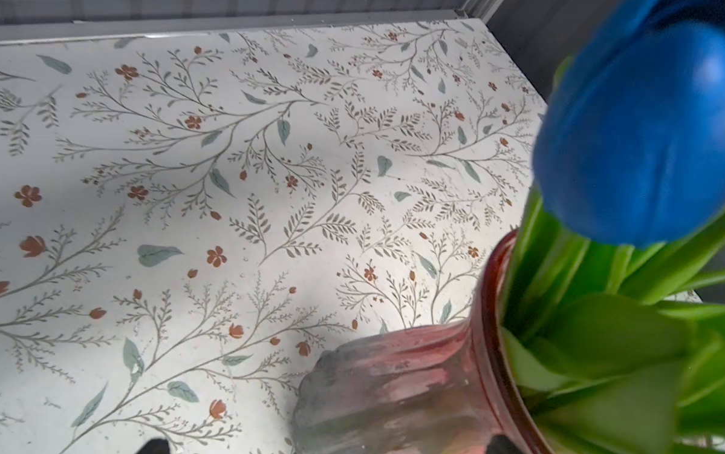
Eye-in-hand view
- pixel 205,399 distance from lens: 28 centimeters.
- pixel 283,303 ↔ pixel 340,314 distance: 5 centimeters.
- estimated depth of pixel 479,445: 17 centimeters.
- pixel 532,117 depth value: 64 centimeters.
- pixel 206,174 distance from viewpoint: 35 centimeters.
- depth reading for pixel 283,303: 33 centimeters.
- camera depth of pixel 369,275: 38 centimeters.
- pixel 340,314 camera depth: 35 centimeters.
